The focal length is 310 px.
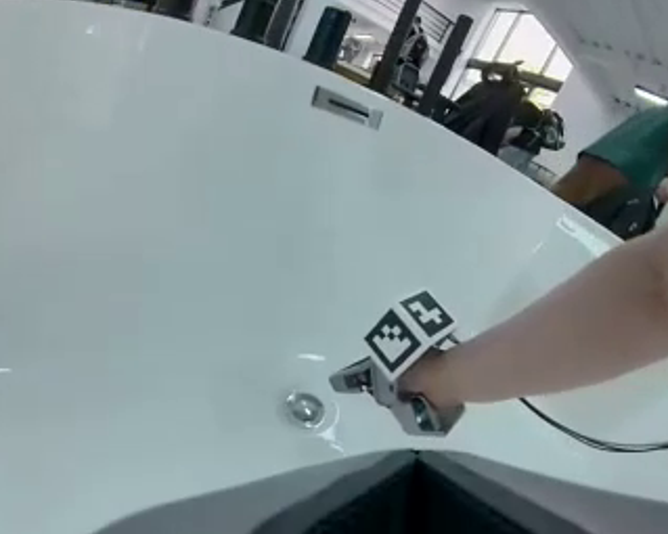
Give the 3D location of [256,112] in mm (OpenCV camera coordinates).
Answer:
(-108, -205, 415)

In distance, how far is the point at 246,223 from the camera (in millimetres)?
458

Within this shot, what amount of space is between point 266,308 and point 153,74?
0.359 metres

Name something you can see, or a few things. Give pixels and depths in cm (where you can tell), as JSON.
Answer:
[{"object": "stopper", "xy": [302, 409], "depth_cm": 55.6}, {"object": "tub", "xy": [160, 227], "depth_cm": 40.6}, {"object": "cable", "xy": [662, 442]}]

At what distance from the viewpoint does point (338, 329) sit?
59.8 centimetres

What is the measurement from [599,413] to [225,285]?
2.612 ft

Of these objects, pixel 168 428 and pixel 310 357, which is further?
pixel 310 357

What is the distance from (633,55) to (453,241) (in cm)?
436.3

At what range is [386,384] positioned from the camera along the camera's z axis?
0.399 meters

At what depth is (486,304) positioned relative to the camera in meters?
0.784

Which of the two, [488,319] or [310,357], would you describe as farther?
[488,319]

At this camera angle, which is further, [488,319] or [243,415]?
[488,319]

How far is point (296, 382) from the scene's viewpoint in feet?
1.888

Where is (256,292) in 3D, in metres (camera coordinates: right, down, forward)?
(-0.121, 0.038, 0.501)

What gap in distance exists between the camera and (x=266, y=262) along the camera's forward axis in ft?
1.615

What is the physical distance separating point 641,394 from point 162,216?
0.927 meters

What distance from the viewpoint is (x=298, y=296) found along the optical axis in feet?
1.766

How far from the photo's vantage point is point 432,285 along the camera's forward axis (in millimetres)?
687
